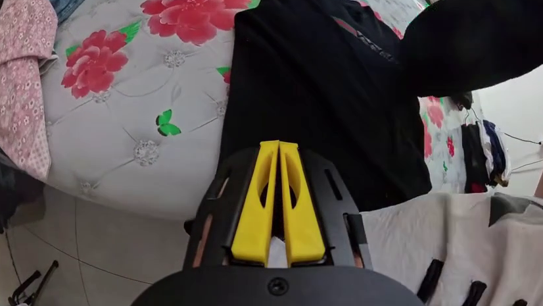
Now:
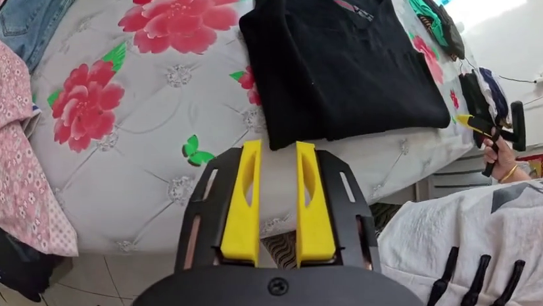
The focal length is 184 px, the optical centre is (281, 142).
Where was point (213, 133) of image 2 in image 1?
[186, 112]
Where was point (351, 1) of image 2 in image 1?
[357, 27]
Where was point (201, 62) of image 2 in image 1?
[196, 52]
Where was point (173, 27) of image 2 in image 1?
[183, 19]
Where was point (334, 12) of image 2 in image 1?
[334, 34]
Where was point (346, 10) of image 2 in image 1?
[347, 33]
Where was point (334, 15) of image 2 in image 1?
[333, 37]
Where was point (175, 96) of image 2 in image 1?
[165, 74]
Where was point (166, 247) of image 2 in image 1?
[118, 199]
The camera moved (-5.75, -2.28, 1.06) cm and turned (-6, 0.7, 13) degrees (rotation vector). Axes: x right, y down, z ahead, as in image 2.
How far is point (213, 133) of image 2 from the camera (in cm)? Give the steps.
Same point in image 1: (186, 112)
Lens distortion: too large to triangulate
Depth ≈ 20.8 cm
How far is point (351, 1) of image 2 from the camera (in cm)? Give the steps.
Same point in image 1: (357, 27)
Lens distortion: too large to triangulate
Depth ≈ 36.1 cm
